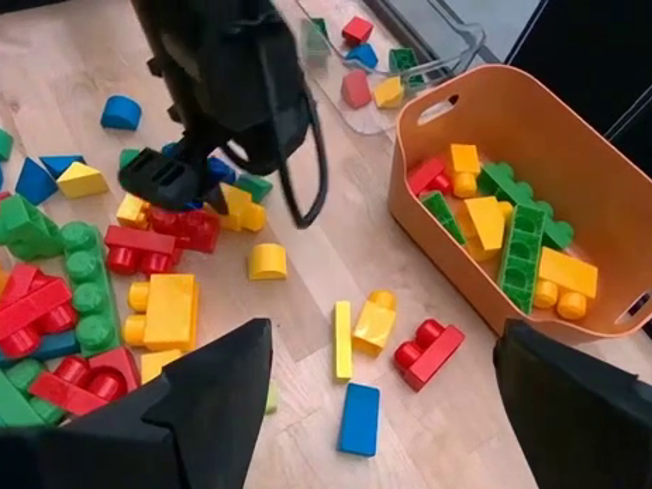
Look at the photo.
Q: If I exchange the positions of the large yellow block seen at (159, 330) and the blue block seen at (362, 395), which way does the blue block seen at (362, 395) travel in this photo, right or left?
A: Left
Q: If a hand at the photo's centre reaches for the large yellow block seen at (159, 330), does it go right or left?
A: Left
